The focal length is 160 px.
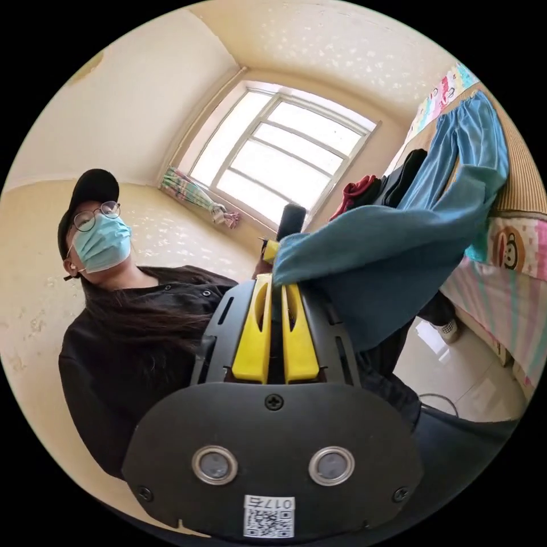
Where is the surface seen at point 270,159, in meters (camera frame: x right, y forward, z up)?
(-0.032, 1.793, 1.507)

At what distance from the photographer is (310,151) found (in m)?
1.64

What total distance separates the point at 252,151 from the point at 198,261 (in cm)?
179.2

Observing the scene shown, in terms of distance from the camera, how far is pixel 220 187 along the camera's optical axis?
2.05 m

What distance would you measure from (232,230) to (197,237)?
605mm

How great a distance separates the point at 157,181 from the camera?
190.1 cm

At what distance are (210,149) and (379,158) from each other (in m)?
2.34

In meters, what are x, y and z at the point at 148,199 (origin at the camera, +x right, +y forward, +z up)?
(-1.480, 1.433, 0.898)

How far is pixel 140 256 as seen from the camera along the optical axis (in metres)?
0.73

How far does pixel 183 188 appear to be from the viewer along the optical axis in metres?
1.79

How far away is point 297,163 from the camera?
171.5cm

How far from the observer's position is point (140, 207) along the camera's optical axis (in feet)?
3.86

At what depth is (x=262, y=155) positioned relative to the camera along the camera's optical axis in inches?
71.20

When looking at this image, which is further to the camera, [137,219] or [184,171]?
[184,171]

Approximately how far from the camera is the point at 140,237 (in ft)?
2.83

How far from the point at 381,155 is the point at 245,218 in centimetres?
176.1

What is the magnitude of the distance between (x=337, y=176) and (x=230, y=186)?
1.42 meters

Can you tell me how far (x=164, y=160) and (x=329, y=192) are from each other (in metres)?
2.46

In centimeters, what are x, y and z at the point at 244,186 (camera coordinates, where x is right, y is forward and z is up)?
(-38.9, 196.4, 117.6)
